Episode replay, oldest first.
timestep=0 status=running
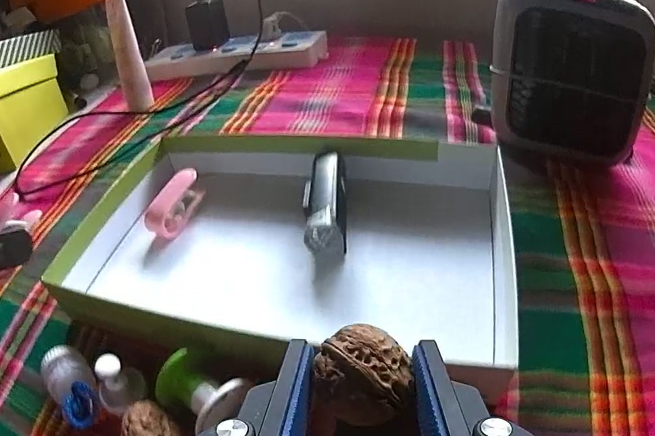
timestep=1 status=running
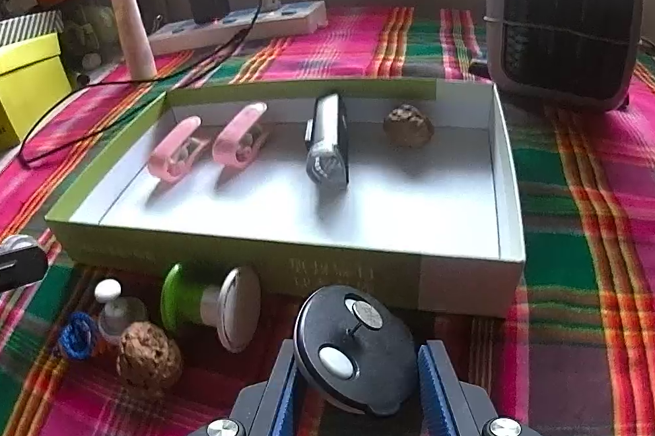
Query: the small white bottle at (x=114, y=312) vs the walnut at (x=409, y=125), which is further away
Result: walnut
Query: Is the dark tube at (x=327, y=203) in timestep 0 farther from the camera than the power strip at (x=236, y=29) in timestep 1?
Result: no
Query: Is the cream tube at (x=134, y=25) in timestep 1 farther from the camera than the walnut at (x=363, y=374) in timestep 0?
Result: yes
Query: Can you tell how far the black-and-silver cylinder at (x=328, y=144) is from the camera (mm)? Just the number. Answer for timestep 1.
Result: 208
